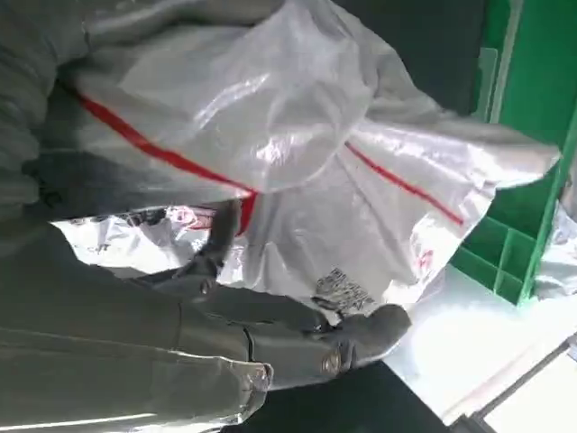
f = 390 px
true distance the point at (388,394) to the point at (351,389) (centimeters): 2.3
real distance the point at (353,407) to the point at (386,409) (centimeters): 2.0
viewer distance to the point at (353,407) (centimeters): 23.8
depth at the point at (351,389) (centimeters): 24.9
depth at the point at (386,409) (centimeters): 23.3
depth of the point at (388,394) (centimeters): 24.2
estimated depth of the point at (373,406) (centimeters): 23.7
